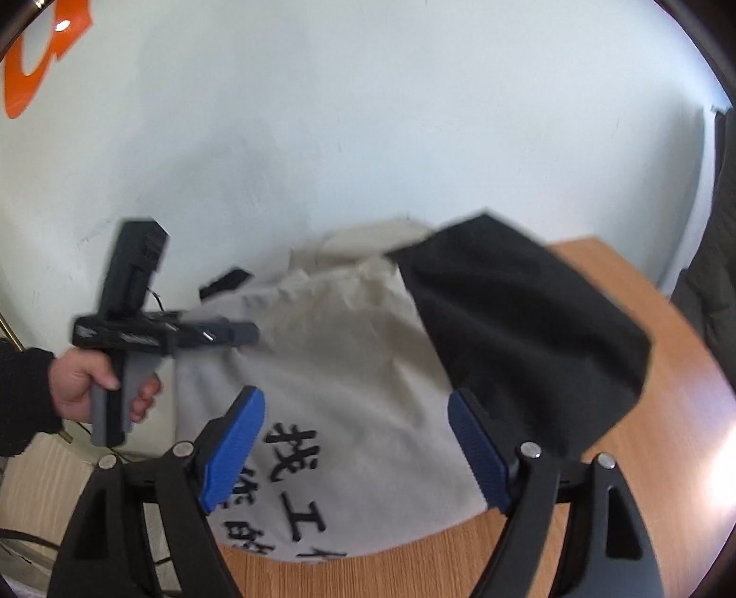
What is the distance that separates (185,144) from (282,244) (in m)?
0.219

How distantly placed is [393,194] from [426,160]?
0.071 meters

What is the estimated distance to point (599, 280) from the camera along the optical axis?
33.1 centimetres

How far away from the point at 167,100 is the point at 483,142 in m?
0.442

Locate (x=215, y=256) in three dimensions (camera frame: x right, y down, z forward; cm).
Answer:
(-24.9, -7.2, 43.0)

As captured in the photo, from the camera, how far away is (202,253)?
0.421 m

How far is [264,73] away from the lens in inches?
10.21

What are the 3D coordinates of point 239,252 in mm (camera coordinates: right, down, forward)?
(-206, -77, 433)

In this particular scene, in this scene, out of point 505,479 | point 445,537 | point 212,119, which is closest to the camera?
point 505,479

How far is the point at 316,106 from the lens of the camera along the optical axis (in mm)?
303

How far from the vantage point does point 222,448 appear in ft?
0.239

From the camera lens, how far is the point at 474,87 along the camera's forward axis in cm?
29.8

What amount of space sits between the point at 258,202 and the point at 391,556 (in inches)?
17.33

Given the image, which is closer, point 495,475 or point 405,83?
point 495,475

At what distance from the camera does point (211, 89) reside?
25.5 centimetres

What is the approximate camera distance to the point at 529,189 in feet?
1.364

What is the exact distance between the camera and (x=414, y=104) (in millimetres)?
314

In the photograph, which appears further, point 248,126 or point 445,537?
point 248,126

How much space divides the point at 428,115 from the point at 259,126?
220 millimetres

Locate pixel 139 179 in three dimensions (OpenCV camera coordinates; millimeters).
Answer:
(-339, -186, 307)

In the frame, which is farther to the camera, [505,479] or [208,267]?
[208,267]

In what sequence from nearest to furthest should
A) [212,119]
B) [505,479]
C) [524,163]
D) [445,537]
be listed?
[505,479]
[445,537]
[212,119]
[524,163]

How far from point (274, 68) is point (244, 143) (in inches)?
4.35
